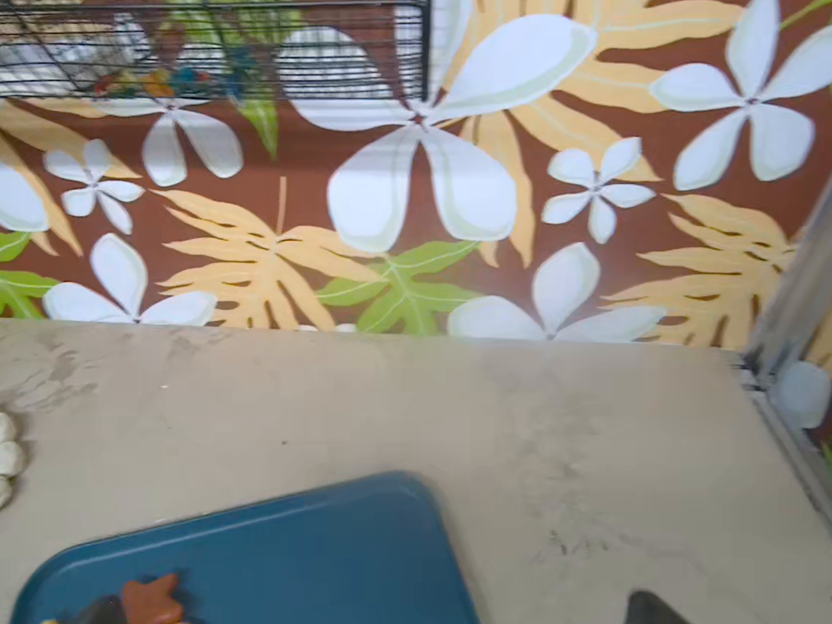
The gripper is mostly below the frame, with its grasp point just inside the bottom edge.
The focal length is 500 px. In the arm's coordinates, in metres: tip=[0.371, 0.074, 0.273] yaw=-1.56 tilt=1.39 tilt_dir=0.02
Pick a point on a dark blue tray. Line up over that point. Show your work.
Dark blue tray: at (323, 590)
Where the gripper would land: below the picture
Error right in the picture ~ -0.049 m
Error up in the picture ~ 0.137 m
Picture right, in the arm's axes = (cos(yaw), sin(yaw)) = (cos(-1.56), sin(-1.56)) = (0.011, -1.000)
Picture up, in the arm's axes = (-sin(yaw), cos(yaw)) = (1.000, 0.011)
Move = error right * picture right + error up * picture up = -0.049 * (0.011, -1.000) + 0.137 * (1.000, 0.011) = (0.136, 0.051) m
New position = tip + move = (0.371, 0.074) + (0.136, 0.051) = (0.507, 0.125) m
Length of the move = sqrt(0.136**2 + 0.051**2) = 0.145 m
Lined up to begin with (within 0.02 m)? 0.145 >= 0.02, so no
